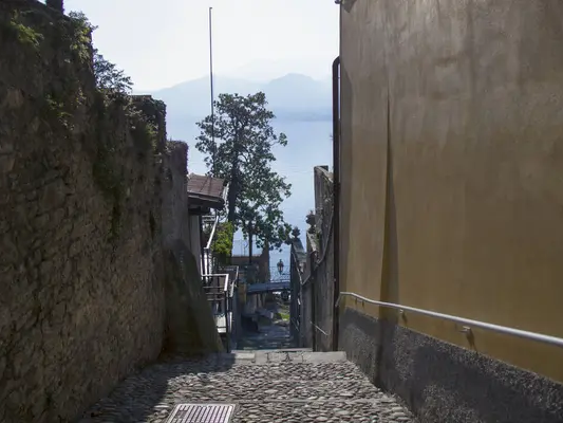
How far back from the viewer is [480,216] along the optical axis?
3.69 metres

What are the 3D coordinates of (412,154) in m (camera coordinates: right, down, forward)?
(1.05, -0.45, 5.15)

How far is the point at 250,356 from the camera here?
8.26 metres

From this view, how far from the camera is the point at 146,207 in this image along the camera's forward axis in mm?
7737

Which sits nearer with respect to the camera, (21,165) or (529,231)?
(529,231)

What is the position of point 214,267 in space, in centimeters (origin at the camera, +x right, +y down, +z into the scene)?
(-231, 193, 2220)

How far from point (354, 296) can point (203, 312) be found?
2655 mm

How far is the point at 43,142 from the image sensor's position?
417cm

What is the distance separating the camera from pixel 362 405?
17.2ft

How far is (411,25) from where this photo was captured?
5.14 metres

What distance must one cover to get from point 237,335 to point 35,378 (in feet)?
55.9

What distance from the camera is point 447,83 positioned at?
4239mm

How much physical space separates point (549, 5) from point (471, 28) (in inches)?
39.2

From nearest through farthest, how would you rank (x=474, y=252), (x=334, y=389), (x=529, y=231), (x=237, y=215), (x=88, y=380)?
(x=529, y=231) < (x=474, y=252) < (x=88, y=380) < (x=334, y=389) < (x=237, y=215)

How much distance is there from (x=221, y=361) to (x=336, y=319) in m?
2.20

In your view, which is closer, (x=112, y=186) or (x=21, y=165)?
(x=21, y=165)

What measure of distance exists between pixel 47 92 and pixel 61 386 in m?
2.01

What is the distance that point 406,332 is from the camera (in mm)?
5118

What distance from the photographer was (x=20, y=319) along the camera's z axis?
3.73 meters

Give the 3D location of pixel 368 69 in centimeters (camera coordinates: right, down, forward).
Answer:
(95, -156, 700)

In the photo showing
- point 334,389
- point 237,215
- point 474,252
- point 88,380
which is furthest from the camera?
point 237,215

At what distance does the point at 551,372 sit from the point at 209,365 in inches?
212

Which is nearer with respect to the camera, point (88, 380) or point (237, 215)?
point (88, 380)
